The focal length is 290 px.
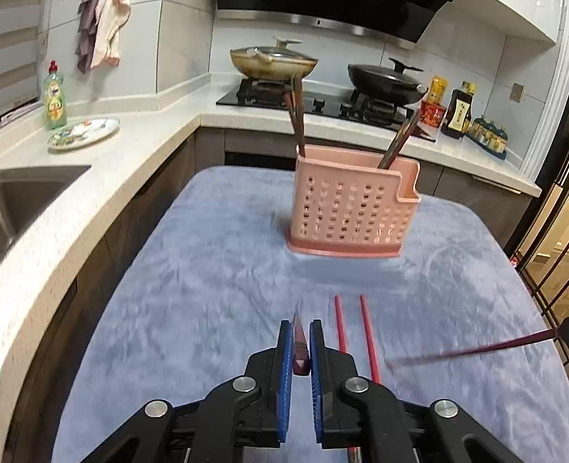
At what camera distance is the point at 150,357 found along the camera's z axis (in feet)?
0.87

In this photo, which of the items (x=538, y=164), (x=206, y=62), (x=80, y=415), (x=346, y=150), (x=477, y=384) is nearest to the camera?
(x=80, y=415)

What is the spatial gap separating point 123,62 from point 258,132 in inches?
19.33

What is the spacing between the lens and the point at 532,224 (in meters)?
0.96

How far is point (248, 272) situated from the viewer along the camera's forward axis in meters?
0.38

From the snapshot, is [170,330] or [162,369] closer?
[162,369]

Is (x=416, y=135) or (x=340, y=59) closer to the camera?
(x=416, y=135)

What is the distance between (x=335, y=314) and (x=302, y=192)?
16.2 cm

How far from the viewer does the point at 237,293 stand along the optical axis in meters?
0.35

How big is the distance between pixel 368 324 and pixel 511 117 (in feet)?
4.52

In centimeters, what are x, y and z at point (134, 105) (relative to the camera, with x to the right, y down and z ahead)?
(-46.2, -39.2, 73.6)

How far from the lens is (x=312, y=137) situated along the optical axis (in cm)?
81.2

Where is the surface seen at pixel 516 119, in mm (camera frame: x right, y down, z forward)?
(1084, -563, 962)

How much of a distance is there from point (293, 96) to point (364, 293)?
279 millimetres

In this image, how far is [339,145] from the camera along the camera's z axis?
82.6 cm

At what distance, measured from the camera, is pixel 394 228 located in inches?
16.21

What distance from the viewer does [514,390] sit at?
0.24 metres

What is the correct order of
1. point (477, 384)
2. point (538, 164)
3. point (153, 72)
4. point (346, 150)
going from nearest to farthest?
point (477, 384)
point (346, 150)
point (153, 72)
point (538, 164)

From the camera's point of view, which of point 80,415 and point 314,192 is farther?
point 314,192

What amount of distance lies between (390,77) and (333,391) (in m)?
1.01

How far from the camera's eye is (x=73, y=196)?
370 mm

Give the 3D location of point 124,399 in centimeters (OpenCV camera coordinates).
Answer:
(-16.5, 16.4, 22.0)

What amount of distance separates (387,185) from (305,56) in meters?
0.76
